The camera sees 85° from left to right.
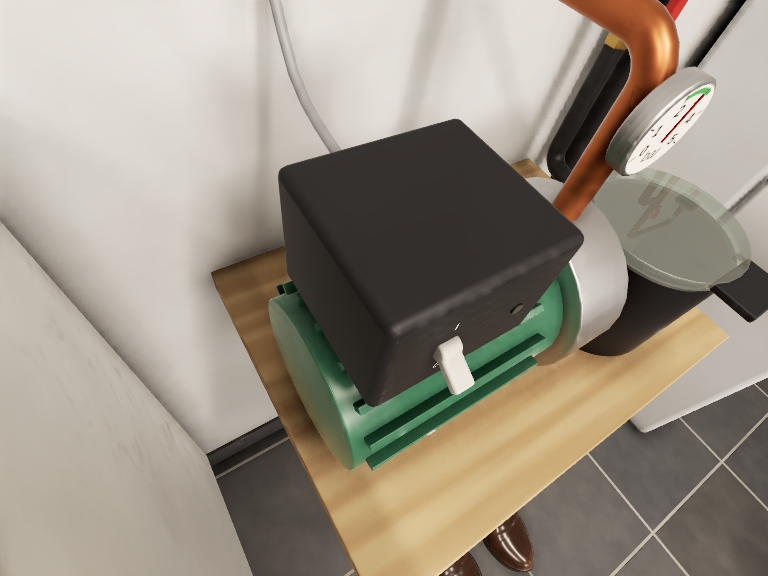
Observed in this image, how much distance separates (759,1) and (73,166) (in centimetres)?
87.6

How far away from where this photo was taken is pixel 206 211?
1.307ft

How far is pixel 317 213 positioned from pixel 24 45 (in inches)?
8.23

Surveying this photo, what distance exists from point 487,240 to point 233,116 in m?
0.253

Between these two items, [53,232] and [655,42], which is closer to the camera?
[655,42]

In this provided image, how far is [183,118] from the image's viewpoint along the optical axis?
32.0 centimetres

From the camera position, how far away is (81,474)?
0.796ft

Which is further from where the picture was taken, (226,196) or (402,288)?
(226,196)

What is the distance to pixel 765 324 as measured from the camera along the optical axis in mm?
746

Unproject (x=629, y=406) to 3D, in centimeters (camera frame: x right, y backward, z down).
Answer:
(25.4, -43.5, 12.3)

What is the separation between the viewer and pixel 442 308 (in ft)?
0.567

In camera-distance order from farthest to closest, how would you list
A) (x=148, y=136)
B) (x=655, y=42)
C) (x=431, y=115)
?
(x=431, y=115)
(x=148, y=136)
(x=655, y=42)

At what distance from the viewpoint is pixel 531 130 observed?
23.83 inches

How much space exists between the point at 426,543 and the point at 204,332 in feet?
1.201

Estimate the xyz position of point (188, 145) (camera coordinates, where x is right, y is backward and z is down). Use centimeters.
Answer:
(-15.8, -33.9, -11.5)

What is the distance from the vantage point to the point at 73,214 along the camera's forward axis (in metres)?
0.330

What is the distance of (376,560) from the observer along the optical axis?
12.99 inches

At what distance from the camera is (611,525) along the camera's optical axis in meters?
0.949

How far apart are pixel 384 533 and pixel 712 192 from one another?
0.791 metres

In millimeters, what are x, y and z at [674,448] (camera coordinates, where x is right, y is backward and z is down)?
(743, -1074, 410)

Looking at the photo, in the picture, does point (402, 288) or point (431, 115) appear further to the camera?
point (431, 115)

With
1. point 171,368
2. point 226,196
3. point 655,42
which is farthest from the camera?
point 171,368

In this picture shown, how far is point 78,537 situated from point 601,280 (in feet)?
1.205
